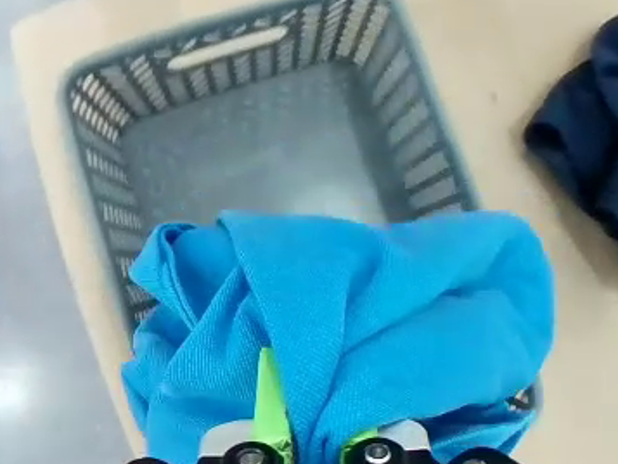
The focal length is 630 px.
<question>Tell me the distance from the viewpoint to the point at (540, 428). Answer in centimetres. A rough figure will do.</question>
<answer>Approximately 49 cm.</answer>
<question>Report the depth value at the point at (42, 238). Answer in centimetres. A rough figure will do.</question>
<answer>Approximately 130 cm.</answer>
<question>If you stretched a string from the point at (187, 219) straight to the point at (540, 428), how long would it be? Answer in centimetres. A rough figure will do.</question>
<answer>Approximately 34 cm.</answer>
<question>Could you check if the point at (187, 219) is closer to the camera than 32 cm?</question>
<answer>No.</answer>
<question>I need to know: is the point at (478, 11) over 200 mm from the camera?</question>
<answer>Yes.</answer>
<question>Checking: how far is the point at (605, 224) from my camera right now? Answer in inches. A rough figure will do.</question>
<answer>Approximately 19 in.</answer>
